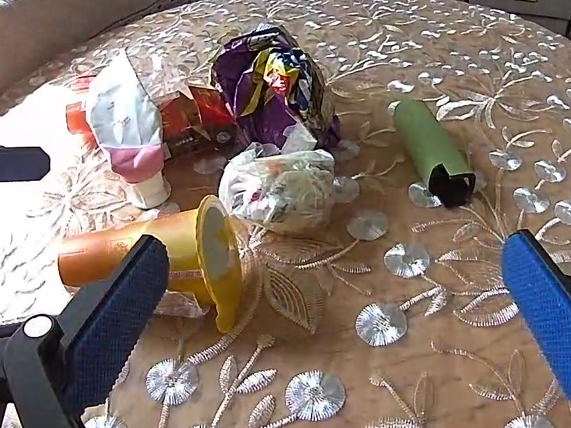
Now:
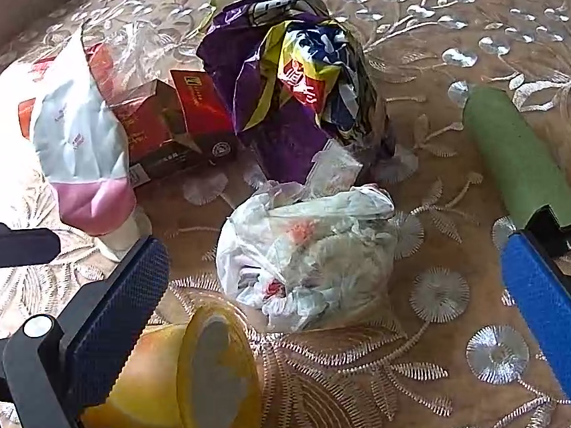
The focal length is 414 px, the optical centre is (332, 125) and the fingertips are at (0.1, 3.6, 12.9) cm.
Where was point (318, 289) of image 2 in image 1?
[282, 195]
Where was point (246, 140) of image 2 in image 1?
[241, 124]
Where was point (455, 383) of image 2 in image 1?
[375, 275]
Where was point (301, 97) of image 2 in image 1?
[276, 91]
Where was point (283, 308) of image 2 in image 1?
[260, 206]
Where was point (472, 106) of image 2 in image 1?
[400, 112]
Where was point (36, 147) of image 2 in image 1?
[93, 125]
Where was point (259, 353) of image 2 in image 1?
[243, 255]
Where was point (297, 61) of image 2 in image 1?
[275, 69]
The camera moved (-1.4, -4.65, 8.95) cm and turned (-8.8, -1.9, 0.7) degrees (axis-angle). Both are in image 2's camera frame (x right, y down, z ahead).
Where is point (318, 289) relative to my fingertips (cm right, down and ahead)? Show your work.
Same point in image 1: (282, 195)
Lens distortion: small
Without the rotation = (282, 195) rotated by (8.8, 1.9, -0.7) degrees = (297, 131)
Parallax in y = 131 - 289 = -158 px
Pixels from centre = 131 - 125 = 6 px
Depth = (focal length * move down - pixels from centre * move ahead) / parallax = (414 * (-4.65) - 6 * 8.95) / (-158) = (-1925.1 - 53.7) / (-158) = -1978.8 / (-158) = 12.5 cm
Right of the camera ≈ -0.5 cm
Down from the camera ≈ 5.2 cm
From the fingertips = (right, down, depth) - fingertips = (-0.5, 5.2, 12.5) - (0.1, 3.6, 12.9) = (-0.6, 1.6, -0.4) cm
Between the fingers? maybe
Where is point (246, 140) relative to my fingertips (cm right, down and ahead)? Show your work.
Same point in image 1: (241, 124)
Lens distortion: small
Without the rotation = (241, 124) rotated by (8.8, 1.9, -0.7) degrees = (254, 61)
Parallax in y = 61 - 140 = -79 px
Pixels from centre = 61 - 125 = -64 px
Depth = (focal length * move down - pixels from centre * move ahead) / parallax = (414 * (-4.65) - (-64) * 8.95) / (-79) = (-1925.1 - (-572.8)) / (-79) = -1352.3 / (-79) = 17.1 cm
Right of the camera = (x - centre x) * depth / focal length = (246 - 332) * 17.1 / 414 = -3.6 cm
Down from the camera = (y - centre y) * depth / focal length = (140 - 125) * 17.1 / 414 = 0.6 cm
From the fingertips = (right, down, depth) - fingertips = (-3.6, 0.6, 17.1) - (0.1, 3.6, 12.9) = (-3.7, -3.0, 4.2) cm
Between the fingers? no
